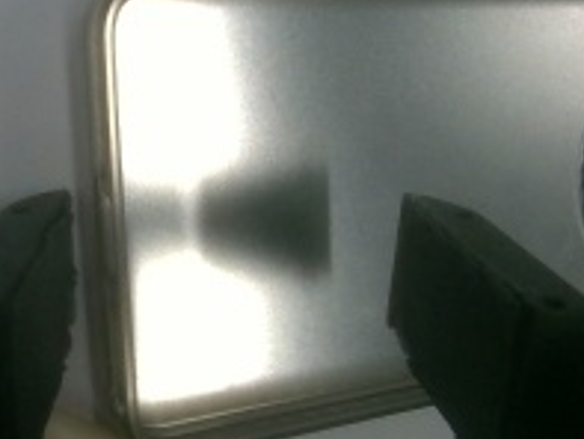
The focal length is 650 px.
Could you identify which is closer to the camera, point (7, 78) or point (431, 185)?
point (7, 78)

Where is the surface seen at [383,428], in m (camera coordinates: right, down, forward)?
(0.018, 0.044, 0.144)

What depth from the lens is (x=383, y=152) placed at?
5.12 inches

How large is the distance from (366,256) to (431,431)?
0.148ft

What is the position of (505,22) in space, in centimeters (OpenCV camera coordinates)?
(4.2, -4.0, 13.8)

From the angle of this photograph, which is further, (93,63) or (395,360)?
(395,360)

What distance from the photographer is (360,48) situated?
123 mm

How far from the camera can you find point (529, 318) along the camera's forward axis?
73mm

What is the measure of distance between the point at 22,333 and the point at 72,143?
4.5cm

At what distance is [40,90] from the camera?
0.317ft

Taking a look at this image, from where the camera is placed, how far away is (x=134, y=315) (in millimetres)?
112

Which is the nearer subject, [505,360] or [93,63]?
[505,360]

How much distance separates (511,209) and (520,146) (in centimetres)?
1.3

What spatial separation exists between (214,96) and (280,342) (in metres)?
0.049

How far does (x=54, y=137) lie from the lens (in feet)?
0.325

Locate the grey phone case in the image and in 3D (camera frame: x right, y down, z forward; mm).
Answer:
[377,194], at (16, -5, 131)

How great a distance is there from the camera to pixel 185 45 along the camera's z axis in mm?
107

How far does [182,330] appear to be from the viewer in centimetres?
11.7
